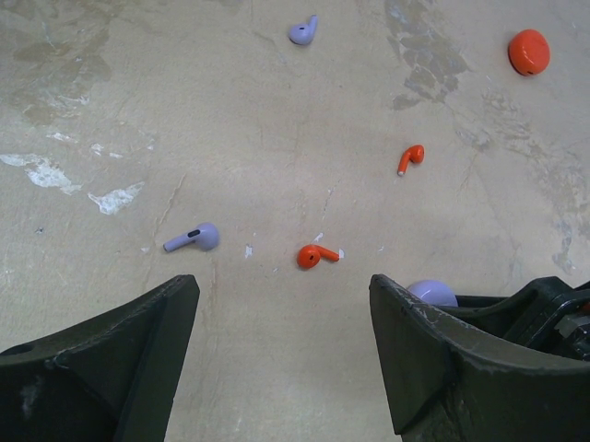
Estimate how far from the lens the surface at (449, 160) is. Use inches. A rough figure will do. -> Roughly 13 inches.
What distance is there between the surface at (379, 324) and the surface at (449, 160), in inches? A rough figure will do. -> Roughly 10 inches.
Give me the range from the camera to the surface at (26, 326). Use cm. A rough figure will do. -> Roughly 19 centimeters.
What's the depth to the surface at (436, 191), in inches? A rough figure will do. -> Roughly 12 inches.
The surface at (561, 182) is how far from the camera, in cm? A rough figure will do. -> Roughly 40 centimeters.
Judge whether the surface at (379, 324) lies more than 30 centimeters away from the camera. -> No.
